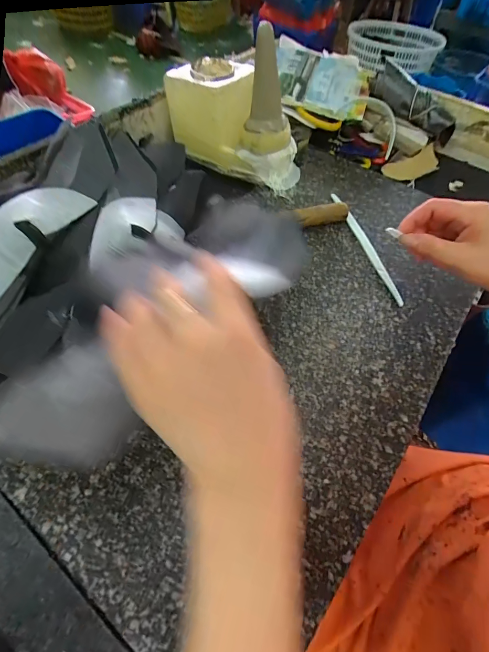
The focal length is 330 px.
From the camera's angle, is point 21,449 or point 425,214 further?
point 425,214

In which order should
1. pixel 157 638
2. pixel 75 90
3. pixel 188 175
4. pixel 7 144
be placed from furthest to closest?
1. pixel 75 90
2. pixel 7 144
3. pixel 188 175
4. pixel 157 638

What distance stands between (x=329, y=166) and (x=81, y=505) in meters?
0.568

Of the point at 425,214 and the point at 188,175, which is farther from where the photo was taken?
the point at 188,175

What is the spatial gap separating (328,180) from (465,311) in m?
0.285

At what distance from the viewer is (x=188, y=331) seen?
183 millimetres

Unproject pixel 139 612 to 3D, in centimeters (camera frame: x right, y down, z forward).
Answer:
(-7.7, 20.9, 24.2)

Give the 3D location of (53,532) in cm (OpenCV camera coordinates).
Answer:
(-15.3, 16.5, 26.5)

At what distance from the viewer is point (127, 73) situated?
202.5 centimetres

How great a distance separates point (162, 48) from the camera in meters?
2.197

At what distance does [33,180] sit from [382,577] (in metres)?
0.558

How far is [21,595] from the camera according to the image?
24.5 centimetres

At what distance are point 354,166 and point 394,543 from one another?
0.533m

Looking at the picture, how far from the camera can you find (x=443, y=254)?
0.311 metres

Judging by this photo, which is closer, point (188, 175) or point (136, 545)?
point (136, 545)

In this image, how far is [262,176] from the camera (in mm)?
511

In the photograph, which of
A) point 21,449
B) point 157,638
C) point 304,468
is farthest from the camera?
point 304,468

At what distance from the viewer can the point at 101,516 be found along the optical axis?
0.273 m

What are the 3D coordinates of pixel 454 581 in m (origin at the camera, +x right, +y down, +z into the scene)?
(0.191, 0.232, 0.302)

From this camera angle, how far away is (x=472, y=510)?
339 mm

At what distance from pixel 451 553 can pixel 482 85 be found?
1708 millimetres

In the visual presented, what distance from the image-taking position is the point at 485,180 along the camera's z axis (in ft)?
1.813

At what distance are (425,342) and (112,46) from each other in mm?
2780
